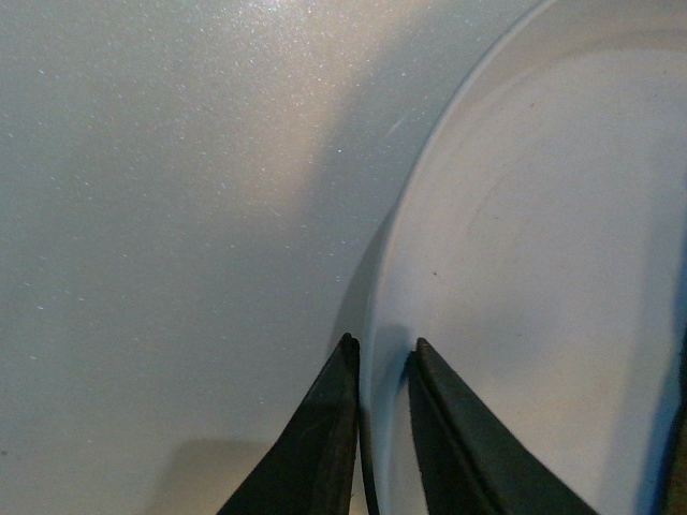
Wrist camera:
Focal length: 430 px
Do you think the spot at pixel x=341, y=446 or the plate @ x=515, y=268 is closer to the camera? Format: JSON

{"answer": "spot at pixel x=341, y=446"}

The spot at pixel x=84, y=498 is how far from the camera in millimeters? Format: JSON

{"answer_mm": 104}

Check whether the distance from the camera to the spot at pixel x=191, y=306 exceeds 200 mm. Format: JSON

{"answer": false}

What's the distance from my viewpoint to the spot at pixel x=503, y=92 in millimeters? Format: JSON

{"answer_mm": 105}

